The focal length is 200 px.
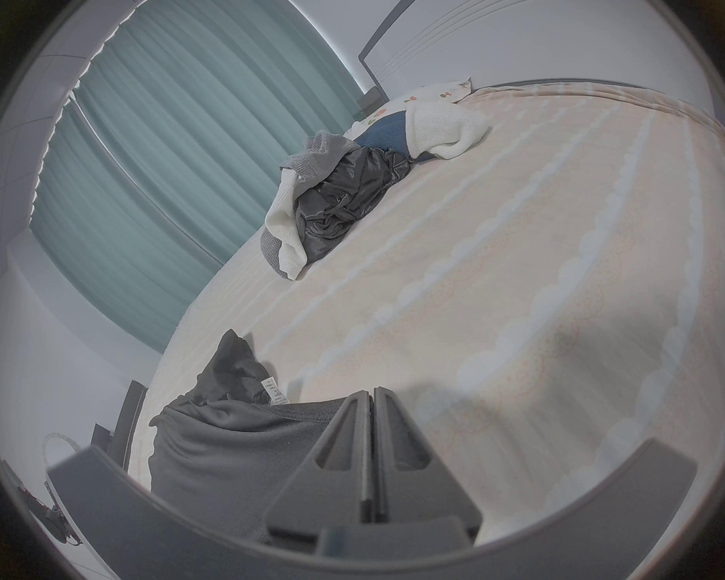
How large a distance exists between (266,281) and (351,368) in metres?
0.30

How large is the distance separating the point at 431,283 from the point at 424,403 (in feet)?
0.28

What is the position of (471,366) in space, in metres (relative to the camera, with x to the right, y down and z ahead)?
(0.059, 0.042, 0.098)

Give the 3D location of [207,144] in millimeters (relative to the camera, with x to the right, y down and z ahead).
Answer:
(-1084, -1006, 997)

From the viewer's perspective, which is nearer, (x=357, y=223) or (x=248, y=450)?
(x=248, y=450)

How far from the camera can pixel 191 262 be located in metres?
1.42

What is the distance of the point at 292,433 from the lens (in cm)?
12.0

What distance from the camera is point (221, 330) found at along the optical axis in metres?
0.38

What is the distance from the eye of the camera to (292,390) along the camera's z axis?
16.3 centimetres

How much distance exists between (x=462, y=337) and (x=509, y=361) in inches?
1.20

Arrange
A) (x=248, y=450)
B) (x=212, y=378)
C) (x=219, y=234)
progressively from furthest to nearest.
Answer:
(x=219, y=234), (x=212, y=378), (x=248, y=450)

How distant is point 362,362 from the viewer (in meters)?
0.14

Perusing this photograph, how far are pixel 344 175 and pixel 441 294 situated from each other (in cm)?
24.5

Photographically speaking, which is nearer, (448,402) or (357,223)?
(448,402)

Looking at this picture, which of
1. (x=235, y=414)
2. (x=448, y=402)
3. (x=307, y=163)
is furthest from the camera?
(x=307, y=163)

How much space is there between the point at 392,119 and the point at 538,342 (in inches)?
14.70

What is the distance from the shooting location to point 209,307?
2.024 feet

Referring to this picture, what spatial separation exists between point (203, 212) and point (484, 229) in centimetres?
180.4

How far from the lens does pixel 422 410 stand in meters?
0.10

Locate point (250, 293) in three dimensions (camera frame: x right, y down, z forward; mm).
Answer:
(-237, 8, 397)

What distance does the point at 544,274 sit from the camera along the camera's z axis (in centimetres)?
9.8

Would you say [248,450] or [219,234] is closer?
[248,450]

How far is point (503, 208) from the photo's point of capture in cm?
15.0
